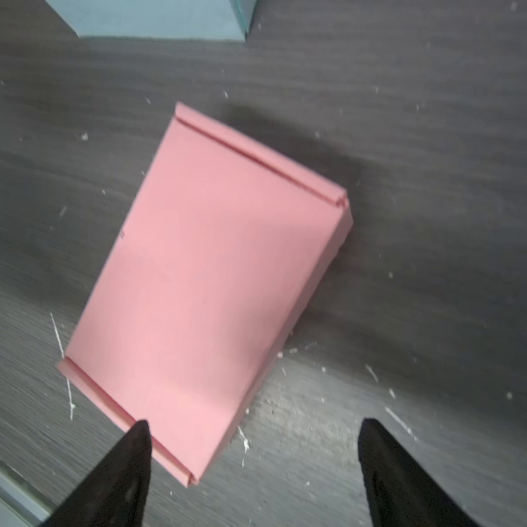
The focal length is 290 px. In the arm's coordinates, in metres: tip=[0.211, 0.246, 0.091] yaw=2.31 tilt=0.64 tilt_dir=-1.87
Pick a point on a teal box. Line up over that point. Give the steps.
Teal box: pixel (140, 19)
Going straight down, the gripper lands at: (304, 368)
Gap right in the image ≈ -0.103 m
Gap up in the image ≈ 0.214 m
Image right, in the arm's axes = (cos(yaw), sin(yaw)) = (cos(2.31), sin(2.31)) = (-0.674, 0.739)
Image up, in the arm's axes = (-sin(yaw), cos(yaw)) = (-0.739, -0.674)
Move = gap right · image right + gap up · image up = -0.103 · (-0.674, 0.739) + 0.214 · (-0.739, -0.674) = (-0.089, -0.220) m
Goal = tip + move = (0.211, 0.246) + (-0.089, -0.220) = (0.122, 0.026) m
Distance to move = √((-0.089)² + (-0.220)²) = 0.237 m
Already lined up (within 0.02 m)? 0.237 ≥ 0.02, so no
